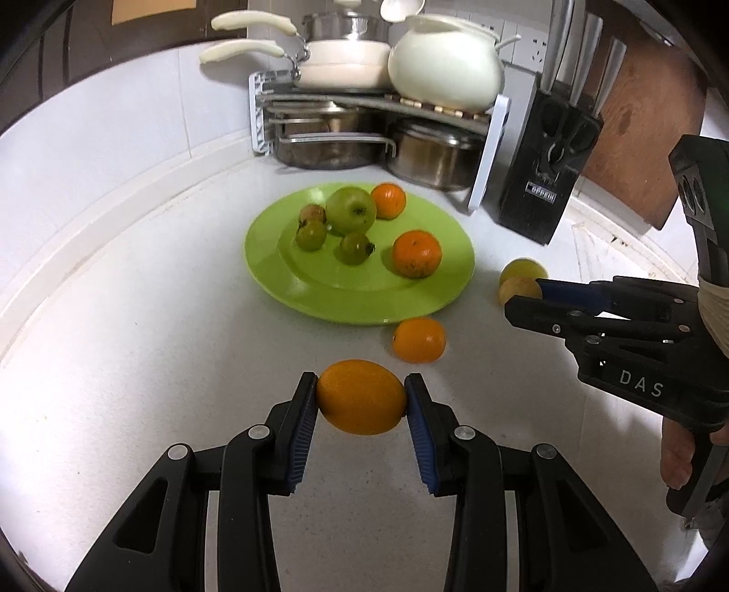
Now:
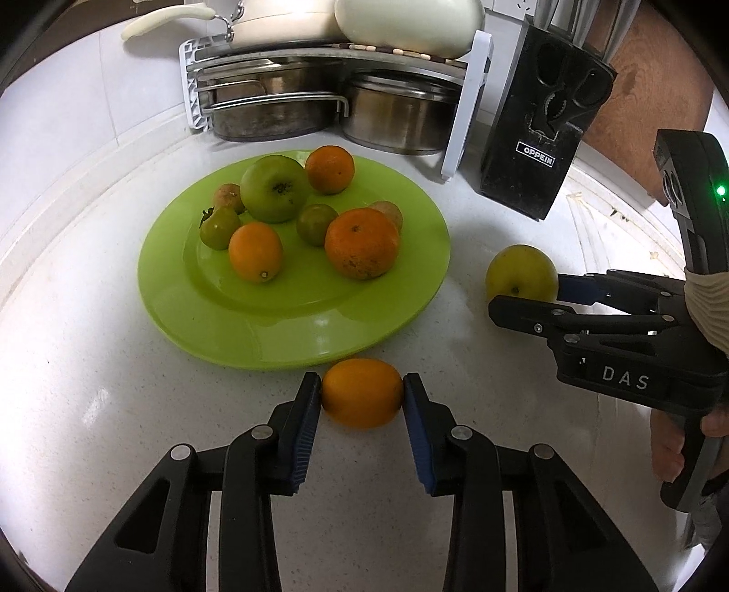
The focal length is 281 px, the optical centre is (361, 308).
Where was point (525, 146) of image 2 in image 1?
[533, 186]
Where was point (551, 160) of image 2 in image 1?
[553, 196]
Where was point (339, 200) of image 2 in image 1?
[393, 224]
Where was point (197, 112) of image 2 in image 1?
[261, 137]
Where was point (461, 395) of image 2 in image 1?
[483, 355]
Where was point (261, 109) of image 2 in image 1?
[324, 144]
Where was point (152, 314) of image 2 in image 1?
[265, 287]
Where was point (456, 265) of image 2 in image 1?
[478, 275]
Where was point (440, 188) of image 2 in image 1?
[467, 219]
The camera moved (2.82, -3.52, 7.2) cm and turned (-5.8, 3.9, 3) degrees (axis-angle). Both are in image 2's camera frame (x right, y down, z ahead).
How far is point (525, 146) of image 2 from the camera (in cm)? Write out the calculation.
Same point in image 1: (533, 186)
Lens distortion: too large to triangulate
Depth: about 20.7 cm
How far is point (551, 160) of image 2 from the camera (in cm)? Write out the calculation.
Same point in image 1: (553, 196)
Lens distortion: too large to triangulate
Depth: about 20.2 cm
